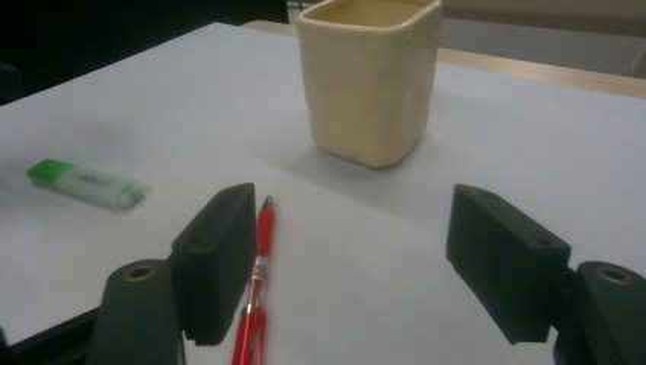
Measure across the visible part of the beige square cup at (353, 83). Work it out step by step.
Physical size ≈ 10.3 cm
Opposite edges: (303, 83), (431, 83)
Size in the image = 431 − 303 = 128 px
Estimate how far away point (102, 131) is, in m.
0.36
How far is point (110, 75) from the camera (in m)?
0.47
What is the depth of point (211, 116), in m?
0.36
